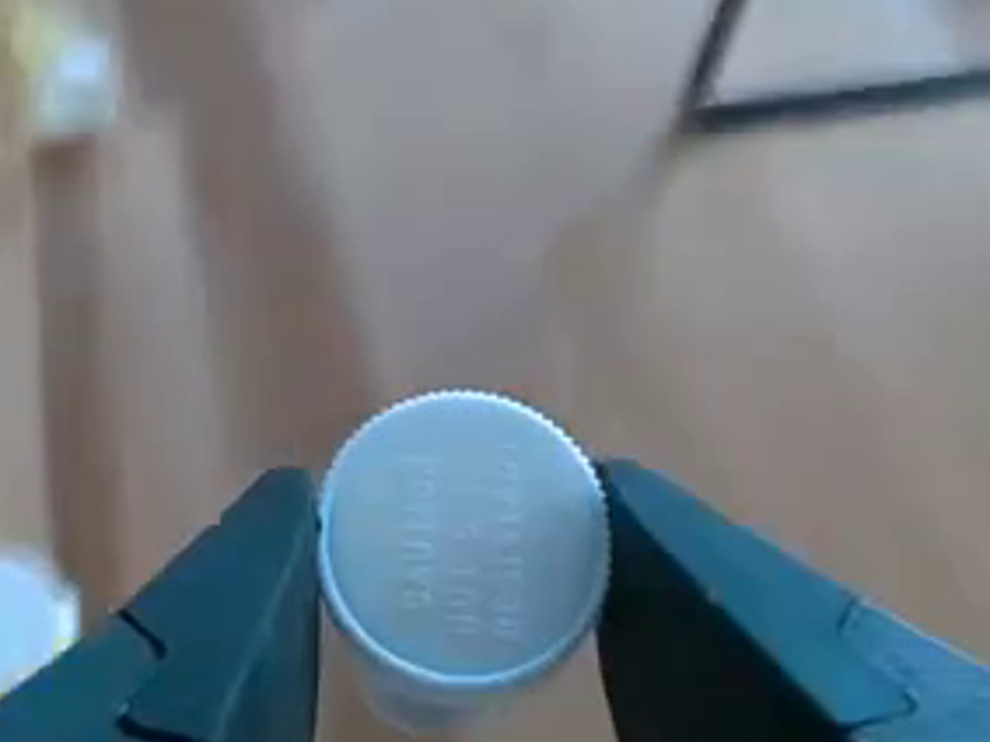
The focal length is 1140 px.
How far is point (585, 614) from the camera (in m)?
0.09
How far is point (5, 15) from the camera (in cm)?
38.1
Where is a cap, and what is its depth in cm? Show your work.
Location: (467, 537)
Edge pixels: (394, 407), (531, 679)
Apparent span = √((531 - 394)² + (679 - 407)²) = 305 px
Physical span ≈ 2.6 cm
Distance from the camera = focal length × physical span / apparent span = 1140 × 2.6 / 305 = 9.7 cm
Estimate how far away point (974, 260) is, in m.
0.34
